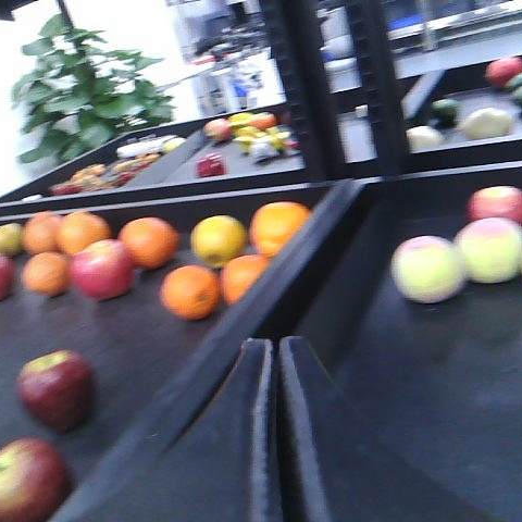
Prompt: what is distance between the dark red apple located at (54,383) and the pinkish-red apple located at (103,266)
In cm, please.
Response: 31.0 cm

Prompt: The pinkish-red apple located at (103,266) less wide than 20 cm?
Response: yep

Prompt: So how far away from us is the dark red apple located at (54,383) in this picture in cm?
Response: 56.4 cm

